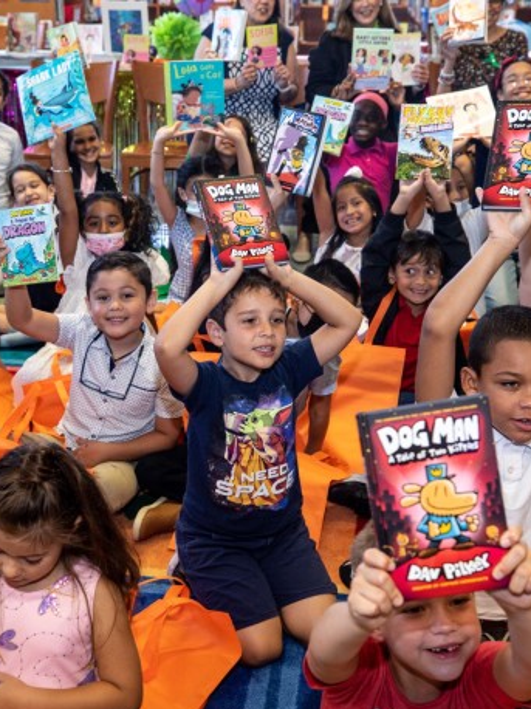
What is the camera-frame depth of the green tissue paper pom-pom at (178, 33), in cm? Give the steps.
Opposite edges: (150, 36), (200, 36)
Actual size parallel to the image plane ≈ 29.7 cm
Size in pixels = 200 - 150 = 50 px
Focal length ≈ 920 px
Depth = focal length × actual size / size in pixels = 920 × 29.7 / 50 = 546.5 cm
